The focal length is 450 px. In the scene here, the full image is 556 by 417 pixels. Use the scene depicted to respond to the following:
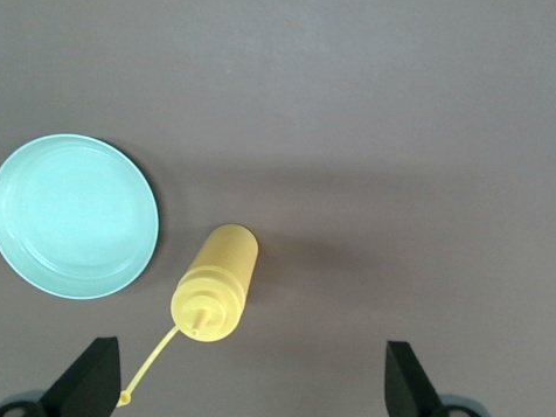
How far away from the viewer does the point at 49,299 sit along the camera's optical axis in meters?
0.58

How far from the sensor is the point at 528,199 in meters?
0.53

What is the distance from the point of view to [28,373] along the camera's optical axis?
2.005ft

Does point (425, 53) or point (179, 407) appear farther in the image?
point (179, 407)

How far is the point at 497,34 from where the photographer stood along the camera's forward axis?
48.7 centimetres

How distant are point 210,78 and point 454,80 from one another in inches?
10.93

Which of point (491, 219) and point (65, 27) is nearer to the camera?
point (65, 27)

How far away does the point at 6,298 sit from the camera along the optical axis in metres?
0.59

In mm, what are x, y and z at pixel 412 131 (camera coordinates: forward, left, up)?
(516, -156, 90)

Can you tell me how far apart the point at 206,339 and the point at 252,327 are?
189mm

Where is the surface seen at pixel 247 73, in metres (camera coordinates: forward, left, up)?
(0.508, 0.035, 0.154)

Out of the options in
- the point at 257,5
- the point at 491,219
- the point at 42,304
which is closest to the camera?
the point at 257,5

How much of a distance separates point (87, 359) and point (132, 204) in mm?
429

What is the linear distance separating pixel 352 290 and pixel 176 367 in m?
0.25

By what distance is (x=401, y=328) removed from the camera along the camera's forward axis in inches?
22.68

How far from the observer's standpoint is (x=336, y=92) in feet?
1.67

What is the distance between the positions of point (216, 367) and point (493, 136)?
447mm

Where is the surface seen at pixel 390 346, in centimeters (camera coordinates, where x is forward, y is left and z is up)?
(13.9, -3.4, -4.2)

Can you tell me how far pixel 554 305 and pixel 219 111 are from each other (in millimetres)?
477

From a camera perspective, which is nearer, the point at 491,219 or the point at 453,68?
the point at 453,68

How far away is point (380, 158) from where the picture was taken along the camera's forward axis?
52.5 centimetres

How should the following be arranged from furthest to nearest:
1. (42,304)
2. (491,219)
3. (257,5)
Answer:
(42,304) > (491,219) > (257,5)

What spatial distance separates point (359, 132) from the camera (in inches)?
20.41
